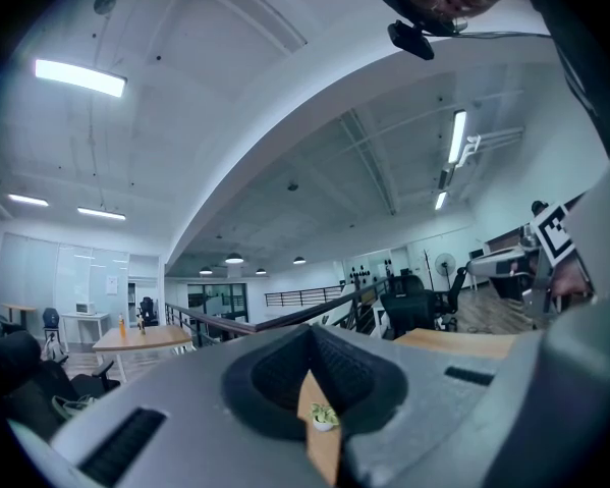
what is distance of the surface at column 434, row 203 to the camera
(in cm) About 472.9cm from the camera.
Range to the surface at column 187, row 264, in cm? Maybe 547.7cm.
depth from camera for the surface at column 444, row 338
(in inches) It's about 23.6in away.
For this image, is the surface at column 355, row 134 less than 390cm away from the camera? yep
